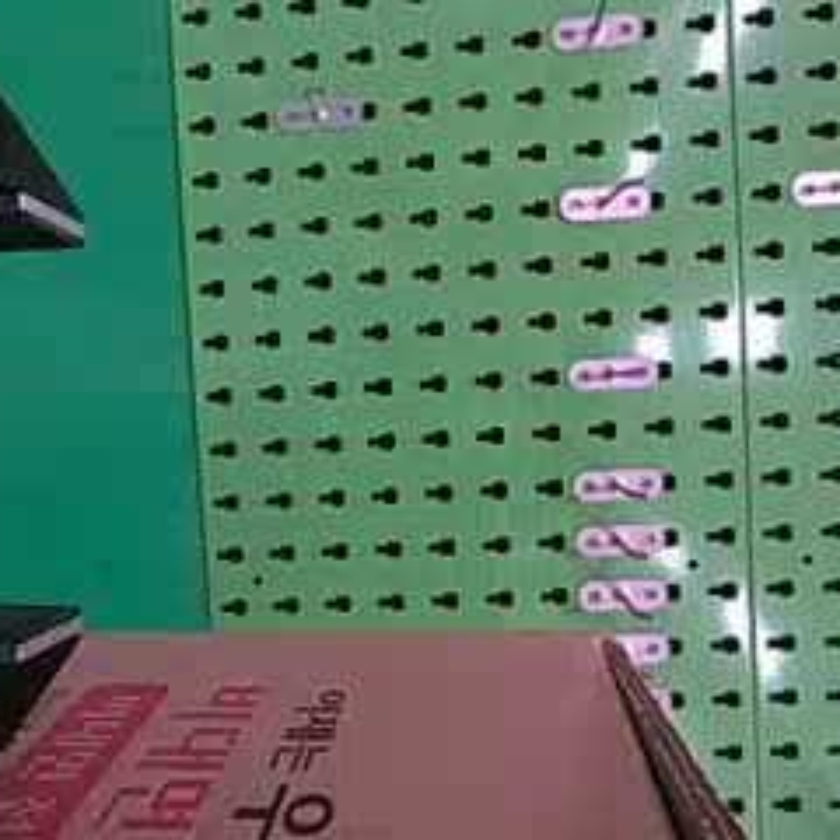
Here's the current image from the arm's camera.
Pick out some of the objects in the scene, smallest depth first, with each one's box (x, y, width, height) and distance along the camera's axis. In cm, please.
1. pink pegboard hook: [560, 178, 94, 46], 66.5 cm
2. pink pegboard hook: [567, 357, 95, 35], 67.8 cm
3. pink pegboard hook: [574, 469, 94, 35], 68.6 cm
4. green pegboard: [175, 0, 577, 808], 68.7 cm
5. pink pegboard hook: [574, 525, 98, 35], 69.0 cm
6. pink pegboard hook: [578, 581, 90, 39], 69.0 cm
7. pink pegboard hook: [616, 634, 56, 34], 69.4 cm

